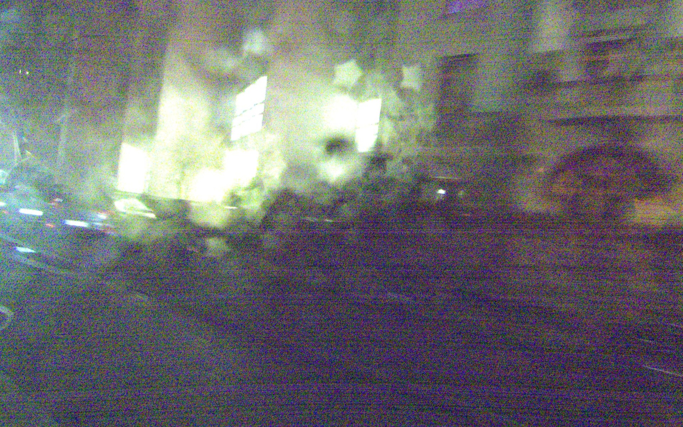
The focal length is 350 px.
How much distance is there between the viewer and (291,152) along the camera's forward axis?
17838mm

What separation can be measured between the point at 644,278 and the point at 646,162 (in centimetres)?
607

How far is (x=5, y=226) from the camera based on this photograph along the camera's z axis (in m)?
10.7

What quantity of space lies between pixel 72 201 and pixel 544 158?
12443mm

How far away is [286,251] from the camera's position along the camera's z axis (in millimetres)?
7922

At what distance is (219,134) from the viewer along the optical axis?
22748mm

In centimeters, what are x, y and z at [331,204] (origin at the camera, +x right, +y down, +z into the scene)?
(-24, -39, 739)

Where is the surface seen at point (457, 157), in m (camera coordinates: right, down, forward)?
(3.88, -2.15, 11.92)

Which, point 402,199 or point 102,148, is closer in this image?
point 402,199

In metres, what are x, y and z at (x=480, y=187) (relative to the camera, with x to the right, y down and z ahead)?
(4.49, -1.13, 11.49)

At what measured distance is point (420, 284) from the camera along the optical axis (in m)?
6.10

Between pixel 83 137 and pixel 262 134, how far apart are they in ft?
71.4

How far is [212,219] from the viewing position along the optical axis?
33.8 feet

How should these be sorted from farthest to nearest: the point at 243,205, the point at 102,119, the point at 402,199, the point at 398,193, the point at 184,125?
the point at 102,119 > the point at 184,125 > the point at 243,205 > the point at 398,193 > the point at 402,199

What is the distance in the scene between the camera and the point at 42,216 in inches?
429

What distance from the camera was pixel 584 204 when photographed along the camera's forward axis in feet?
47.5

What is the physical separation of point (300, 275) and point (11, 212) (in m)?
9.64

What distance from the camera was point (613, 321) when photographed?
19.6ft

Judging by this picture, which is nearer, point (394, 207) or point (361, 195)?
point (394, 207)

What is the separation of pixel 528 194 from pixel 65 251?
11.3 m

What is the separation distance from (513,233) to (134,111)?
88.5ft

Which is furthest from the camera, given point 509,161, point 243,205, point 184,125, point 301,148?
point 184,125
